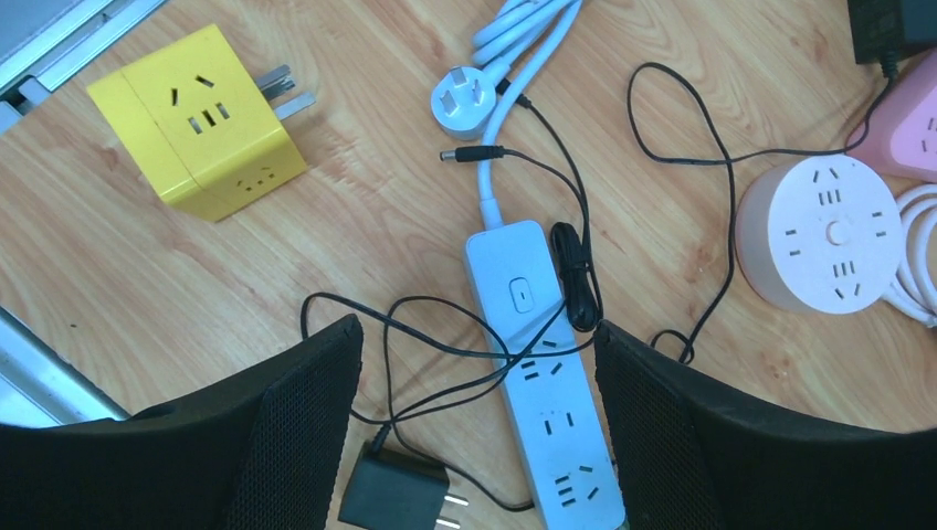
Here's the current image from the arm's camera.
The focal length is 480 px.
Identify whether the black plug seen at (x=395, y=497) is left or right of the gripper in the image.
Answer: Left
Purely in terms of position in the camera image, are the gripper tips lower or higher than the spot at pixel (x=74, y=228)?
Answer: Lower
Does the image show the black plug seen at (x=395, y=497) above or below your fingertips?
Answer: Below
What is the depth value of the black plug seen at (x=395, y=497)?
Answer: 23.9 cm
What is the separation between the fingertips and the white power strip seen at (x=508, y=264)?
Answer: 10.7 cm
